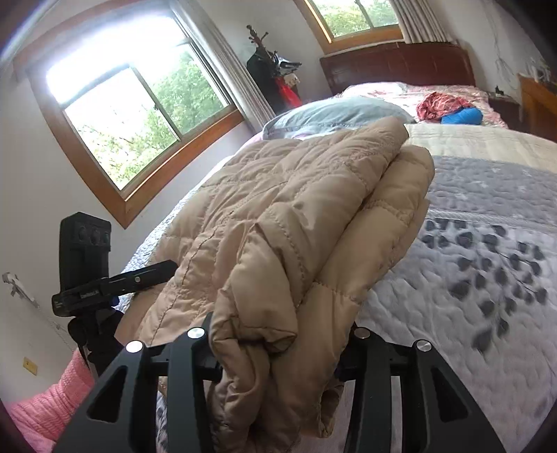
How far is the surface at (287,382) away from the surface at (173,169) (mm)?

Straight line: 1636 mm.

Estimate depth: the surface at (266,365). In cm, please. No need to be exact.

The surface at (266,365) sits about 7 cm away.

